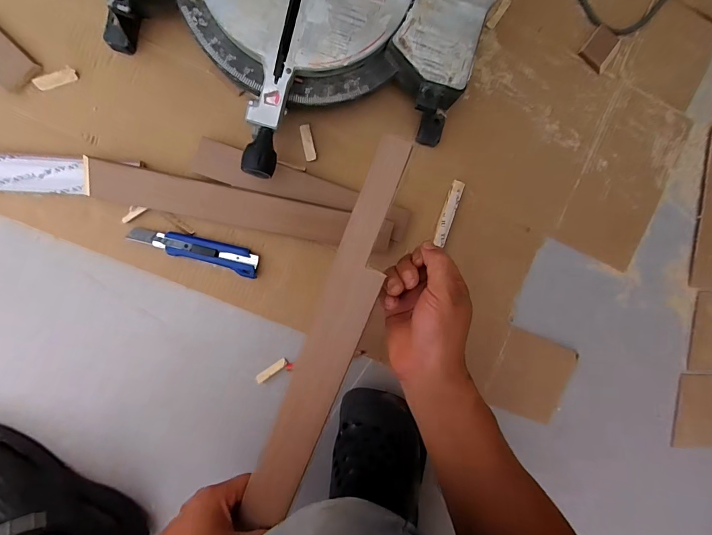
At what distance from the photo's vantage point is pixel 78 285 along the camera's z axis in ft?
1.697

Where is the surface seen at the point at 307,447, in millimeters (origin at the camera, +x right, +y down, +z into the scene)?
(-47, 174, 364)

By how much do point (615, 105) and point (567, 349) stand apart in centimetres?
37.7

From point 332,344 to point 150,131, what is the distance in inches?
15.56

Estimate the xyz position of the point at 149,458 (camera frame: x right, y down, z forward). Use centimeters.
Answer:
(-30.1, 27.9, 54.9)

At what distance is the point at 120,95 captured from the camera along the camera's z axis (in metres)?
0.492

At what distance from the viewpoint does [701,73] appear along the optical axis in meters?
0.583

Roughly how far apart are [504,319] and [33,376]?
0.683 meters

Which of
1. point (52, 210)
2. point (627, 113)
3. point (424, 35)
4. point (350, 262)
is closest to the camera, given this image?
point (350, 262)

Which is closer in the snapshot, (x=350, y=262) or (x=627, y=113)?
(x=350, y=262)

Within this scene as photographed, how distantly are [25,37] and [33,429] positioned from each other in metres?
0.513

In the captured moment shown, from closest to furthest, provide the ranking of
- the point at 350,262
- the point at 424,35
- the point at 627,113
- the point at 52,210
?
the point at 350,262 < the point at 424,35 < the point at 52,210 < the point at 627,113

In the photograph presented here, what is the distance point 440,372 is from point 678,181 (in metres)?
0.563

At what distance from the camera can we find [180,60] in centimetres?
49.3

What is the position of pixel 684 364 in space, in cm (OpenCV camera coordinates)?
(54.5, 16.1, 62.6)

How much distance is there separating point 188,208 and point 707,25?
0.842 meters

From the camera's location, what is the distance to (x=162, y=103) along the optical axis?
0.502m

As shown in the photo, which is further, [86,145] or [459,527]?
[86,145]

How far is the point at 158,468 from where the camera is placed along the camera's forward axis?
1.808 ft

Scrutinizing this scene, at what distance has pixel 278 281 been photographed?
1.770ft

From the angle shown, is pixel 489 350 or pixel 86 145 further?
pixel 489 350

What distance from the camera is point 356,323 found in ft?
1.102

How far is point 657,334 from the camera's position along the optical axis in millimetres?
625
